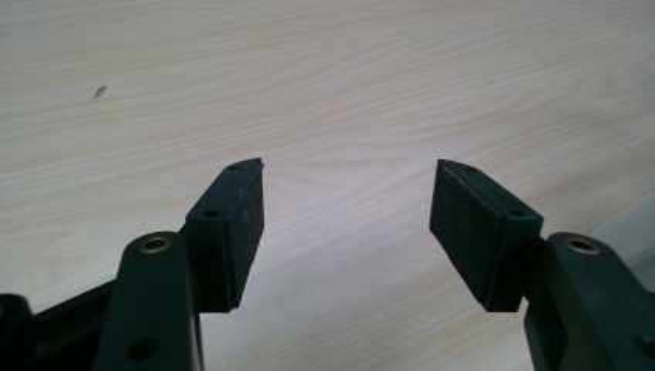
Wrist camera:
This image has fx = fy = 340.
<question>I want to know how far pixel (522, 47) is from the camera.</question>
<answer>I'd estimate 0.336 m.</answer>
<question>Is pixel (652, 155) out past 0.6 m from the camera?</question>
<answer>no</answer>
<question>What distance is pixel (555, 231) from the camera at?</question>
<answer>About 0.207 m from the camera.</answer>
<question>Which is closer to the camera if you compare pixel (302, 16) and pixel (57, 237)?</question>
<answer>The closer one is pixel (57, 237).</answer>
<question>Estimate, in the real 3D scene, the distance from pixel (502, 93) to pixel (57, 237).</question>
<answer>Straight line: 0.335 m.</answer>
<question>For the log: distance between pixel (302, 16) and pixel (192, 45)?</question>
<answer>That's roughly 0.115 m.</answer>
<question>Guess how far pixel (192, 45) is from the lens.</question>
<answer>I'd say 0.299 m.</answer>
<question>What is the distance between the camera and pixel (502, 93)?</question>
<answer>It's 0.287 m away.</answer>
